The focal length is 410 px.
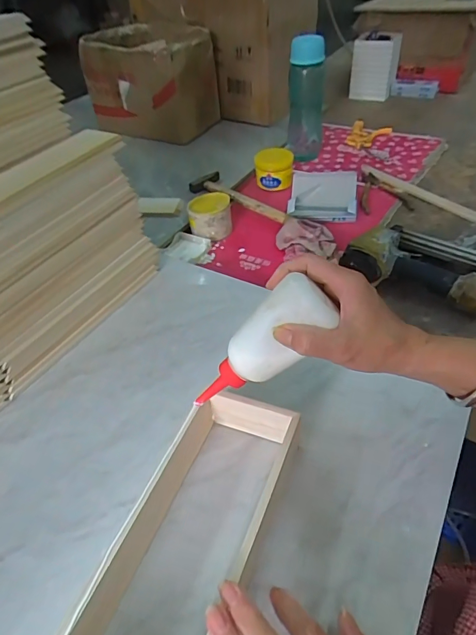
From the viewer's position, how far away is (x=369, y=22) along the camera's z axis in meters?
1.176

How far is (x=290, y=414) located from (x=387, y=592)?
159 millimetres

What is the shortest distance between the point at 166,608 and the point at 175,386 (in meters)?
0.222

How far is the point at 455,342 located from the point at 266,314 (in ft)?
0.518

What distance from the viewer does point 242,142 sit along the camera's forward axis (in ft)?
3.399

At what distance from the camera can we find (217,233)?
72.4 centimetres

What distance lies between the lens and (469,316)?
1.737 ft

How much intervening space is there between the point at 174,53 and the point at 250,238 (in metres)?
0.480

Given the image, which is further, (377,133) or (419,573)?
(377,133)

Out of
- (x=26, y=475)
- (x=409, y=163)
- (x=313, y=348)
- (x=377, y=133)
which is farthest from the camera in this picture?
(x=377, y=133)

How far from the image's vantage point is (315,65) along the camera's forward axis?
0.799 m

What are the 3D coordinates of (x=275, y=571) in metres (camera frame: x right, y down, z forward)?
(0.032, 0.217, 0.347)

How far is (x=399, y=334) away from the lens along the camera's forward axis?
332 millimetres

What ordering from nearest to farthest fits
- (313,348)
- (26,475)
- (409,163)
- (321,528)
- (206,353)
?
(313,348) < (321,528) < (26,475) < (206,353) < (409,163)

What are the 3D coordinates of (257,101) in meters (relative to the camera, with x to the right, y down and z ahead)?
(0.048, -0.535, 1.007)

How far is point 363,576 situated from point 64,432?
33.3 cm

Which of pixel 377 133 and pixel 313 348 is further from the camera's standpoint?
pixel 377 133

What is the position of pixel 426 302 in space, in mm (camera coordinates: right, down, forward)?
(256, -21, 552)

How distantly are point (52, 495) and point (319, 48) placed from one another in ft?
2.836

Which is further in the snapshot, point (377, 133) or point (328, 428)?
point (377, 133)

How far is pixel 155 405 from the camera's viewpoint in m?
0.473

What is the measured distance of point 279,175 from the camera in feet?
2.709

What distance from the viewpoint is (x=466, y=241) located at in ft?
2.150
